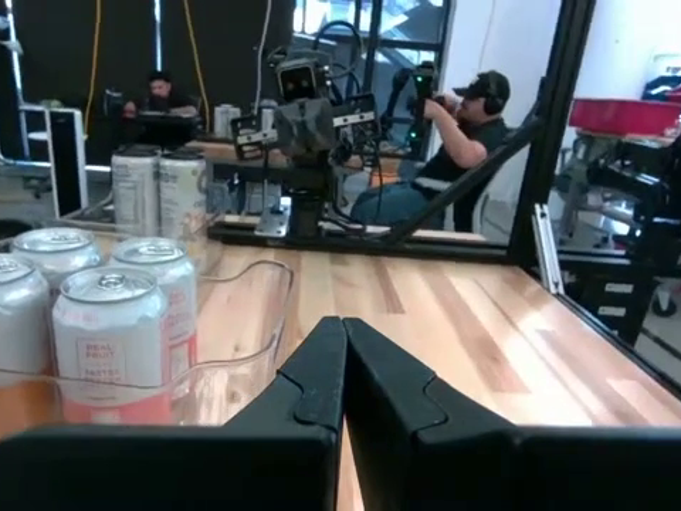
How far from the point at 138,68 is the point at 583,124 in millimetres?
3707

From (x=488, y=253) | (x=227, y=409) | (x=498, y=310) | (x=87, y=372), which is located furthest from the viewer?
(x=488, y=253)

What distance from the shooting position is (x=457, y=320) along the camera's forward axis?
59.8cm

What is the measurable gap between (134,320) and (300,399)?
0.740 feet

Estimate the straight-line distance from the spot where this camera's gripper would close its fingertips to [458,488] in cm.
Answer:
6.5

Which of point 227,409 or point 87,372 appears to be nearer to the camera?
point 87,372

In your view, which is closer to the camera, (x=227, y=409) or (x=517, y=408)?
(x=227, y=409)

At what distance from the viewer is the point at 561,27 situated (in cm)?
71.3

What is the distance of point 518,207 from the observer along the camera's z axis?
0.818m

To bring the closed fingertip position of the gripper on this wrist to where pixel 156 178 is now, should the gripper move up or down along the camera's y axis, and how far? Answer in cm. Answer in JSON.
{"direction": "up", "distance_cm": 12.1}

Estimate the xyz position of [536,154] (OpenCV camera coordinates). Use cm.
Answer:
(31.7, -16.5, 77.7)

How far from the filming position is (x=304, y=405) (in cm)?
6.4

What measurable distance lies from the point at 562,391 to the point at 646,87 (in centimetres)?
444.8

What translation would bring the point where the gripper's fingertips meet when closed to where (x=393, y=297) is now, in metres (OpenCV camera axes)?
(0.071, 0.038, 0.535)

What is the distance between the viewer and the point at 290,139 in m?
0.564

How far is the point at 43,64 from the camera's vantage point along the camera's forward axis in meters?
3.898

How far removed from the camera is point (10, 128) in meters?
4.115

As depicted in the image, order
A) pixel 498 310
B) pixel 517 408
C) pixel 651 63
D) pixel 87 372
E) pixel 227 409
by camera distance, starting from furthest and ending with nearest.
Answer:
pixel 651 63 → pixel 498 310 → pixel 517 408 → pixel 227 409 → pixel 87 372

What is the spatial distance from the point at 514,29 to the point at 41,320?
4384 mm

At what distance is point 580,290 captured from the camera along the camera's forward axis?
859 mm

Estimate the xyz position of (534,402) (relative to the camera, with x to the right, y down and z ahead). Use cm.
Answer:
(17.9, 13.7, 44.1)

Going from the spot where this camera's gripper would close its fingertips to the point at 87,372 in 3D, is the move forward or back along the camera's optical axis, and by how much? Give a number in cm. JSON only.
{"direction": "forward", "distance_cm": 14.5}

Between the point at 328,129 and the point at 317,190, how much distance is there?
0.668ft

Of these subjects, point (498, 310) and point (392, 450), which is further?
point (498, 310)

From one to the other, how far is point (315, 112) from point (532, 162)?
1.376 ft

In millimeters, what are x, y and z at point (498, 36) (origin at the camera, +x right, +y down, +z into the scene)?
(1291, -1805, 3908)

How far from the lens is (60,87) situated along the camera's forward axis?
3.970 m
